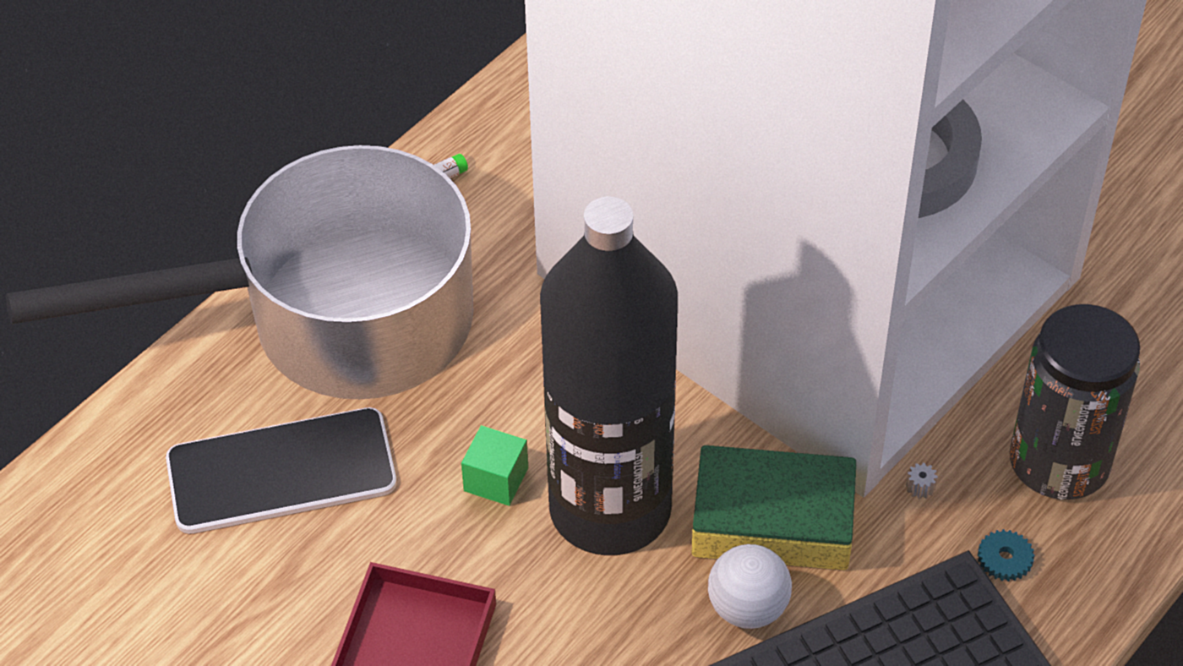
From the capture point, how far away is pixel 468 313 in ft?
5.726

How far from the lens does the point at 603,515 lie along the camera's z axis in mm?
1596

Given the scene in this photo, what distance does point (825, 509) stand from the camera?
1612 millimetres

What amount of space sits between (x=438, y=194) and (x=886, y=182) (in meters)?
0.446

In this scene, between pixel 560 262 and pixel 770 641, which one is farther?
pixel 770 641

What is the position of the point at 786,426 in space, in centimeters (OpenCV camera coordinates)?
(14.0, 6.7, 167.8)

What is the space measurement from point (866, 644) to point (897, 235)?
0.984 ft

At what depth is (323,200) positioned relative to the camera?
1785 millimetres

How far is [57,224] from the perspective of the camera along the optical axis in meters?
2.802

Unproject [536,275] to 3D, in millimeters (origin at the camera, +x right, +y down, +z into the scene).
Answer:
(-43, -44, 1796)

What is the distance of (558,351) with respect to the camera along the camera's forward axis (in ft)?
4.844

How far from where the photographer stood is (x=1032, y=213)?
175.4 cm

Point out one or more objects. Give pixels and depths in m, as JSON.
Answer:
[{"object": "gear", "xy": [1003, 565], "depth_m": 1.620}, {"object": "jar", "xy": [1075, 401], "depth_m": 1.567}]

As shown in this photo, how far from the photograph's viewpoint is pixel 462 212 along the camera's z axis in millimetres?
1720

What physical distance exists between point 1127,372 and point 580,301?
38.3 centimetres

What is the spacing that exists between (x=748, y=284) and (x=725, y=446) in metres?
0.125

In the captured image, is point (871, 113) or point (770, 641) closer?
point (871, 113)

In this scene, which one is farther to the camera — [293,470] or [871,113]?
[293,470]
